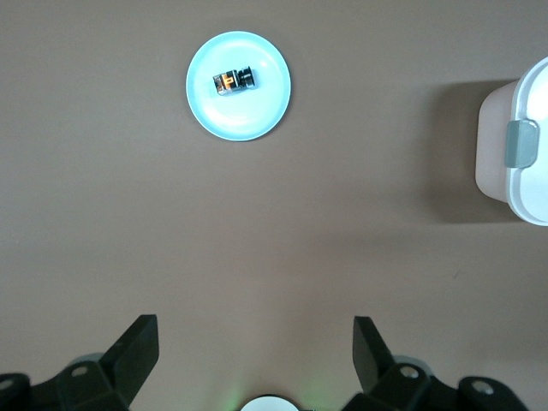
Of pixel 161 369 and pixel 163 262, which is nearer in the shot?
pixel 163 262

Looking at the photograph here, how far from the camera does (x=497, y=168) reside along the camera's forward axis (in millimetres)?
519

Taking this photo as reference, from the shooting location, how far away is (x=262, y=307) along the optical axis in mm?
674

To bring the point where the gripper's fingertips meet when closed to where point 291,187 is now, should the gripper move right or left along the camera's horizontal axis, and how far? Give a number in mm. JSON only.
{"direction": "right", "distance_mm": 38}

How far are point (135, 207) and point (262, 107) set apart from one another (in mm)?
311

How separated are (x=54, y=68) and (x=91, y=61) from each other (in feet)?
0.233

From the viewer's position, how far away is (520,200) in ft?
1.538

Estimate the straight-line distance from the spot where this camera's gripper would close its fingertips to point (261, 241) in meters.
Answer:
0.485

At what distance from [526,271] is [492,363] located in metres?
0.206

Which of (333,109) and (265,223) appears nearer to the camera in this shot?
(333,109)

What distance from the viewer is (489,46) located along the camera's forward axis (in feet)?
1.887

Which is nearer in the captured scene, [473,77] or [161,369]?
[473,77]

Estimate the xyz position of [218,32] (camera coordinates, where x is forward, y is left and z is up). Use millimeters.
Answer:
(585, 103, 314)

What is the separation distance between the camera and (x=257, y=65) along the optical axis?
58.7 cm

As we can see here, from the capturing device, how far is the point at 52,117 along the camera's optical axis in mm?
619

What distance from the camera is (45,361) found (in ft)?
2.332

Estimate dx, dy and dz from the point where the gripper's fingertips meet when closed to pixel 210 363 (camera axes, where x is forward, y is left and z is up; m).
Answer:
(0.535, 0.131, -0.265)

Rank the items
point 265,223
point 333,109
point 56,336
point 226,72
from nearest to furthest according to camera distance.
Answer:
point 226,72 < point 333,109 < point 265,223 < point 56,336

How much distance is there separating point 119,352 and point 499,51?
0.719 m

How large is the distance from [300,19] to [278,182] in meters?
0.290

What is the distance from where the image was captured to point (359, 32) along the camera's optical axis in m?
0.578

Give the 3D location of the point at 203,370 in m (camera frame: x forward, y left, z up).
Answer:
(0.703, 0.156, -0.343)

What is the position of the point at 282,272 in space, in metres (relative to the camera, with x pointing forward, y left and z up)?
(0.659, -0.011, -0.126)

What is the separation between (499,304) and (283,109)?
22.57 inches

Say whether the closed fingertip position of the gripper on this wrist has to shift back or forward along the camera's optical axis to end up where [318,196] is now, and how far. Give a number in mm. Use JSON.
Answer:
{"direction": "forward", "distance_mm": 466}

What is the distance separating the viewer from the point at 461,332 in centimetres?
67.1

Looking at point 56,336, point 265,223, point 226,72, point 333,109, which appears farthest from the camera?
point 56,336
